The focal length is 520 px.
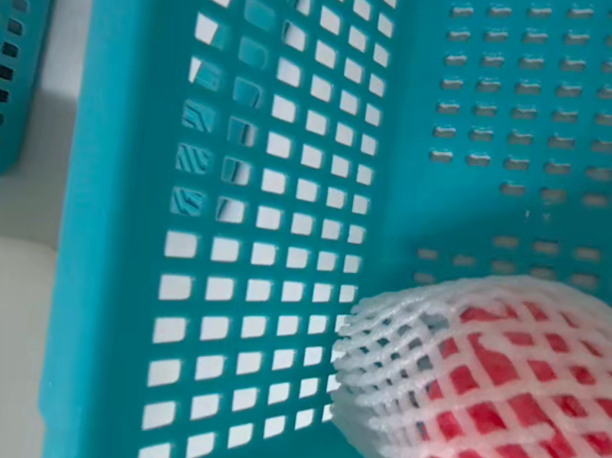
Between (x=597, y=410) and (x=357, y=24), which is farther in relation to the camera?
(x=357, y=24)

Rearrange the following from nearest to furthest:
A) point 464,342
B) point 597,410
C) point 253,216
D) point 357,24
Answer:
point 597,410 < point 464,342 < point 253,216 < point 357,24

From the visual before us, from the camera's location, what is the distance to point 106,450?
0.134m

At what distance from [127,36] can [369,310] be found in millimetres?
96

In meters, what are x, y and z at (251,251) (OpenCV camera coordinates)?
(-0.014, 0.006, 0.160)

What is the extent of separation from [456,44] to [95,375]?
160 millimetres

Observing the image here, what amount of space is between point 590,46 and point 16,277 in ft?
0.811

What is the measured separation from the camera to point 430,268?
0.643 ft

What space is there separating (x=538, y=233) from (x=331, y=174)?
0.254ft

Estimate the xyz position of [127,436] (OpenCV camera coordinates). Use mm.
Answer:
(-42, 48, 137)

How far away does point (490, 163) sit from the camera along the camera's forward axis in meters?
0.187

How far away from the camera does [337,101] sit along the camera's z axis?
18.0 centimetres

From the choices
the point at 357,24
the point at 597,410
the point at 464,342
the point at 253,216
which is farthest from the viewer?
the point at 357,24

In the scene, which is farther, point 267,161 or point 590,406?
point 267,161

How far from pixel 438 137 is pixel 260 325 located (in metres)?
0.098

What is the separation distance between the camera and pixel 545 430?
0.103m

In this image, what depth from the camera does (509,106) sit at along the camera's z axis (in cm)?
18.5

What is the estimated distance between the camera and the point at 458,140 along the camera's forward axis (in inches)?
7.65

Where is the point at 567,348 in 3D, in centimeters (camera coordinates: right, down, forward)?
(6.3, 2.7, 11.2)

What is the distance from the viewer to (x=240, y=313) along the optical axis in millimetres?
160

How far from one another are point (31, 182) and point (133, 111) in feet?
0.678

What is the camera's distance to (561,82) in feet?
0.579

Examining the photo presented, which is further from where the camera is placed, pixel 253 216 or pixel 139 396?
pixel 253 216
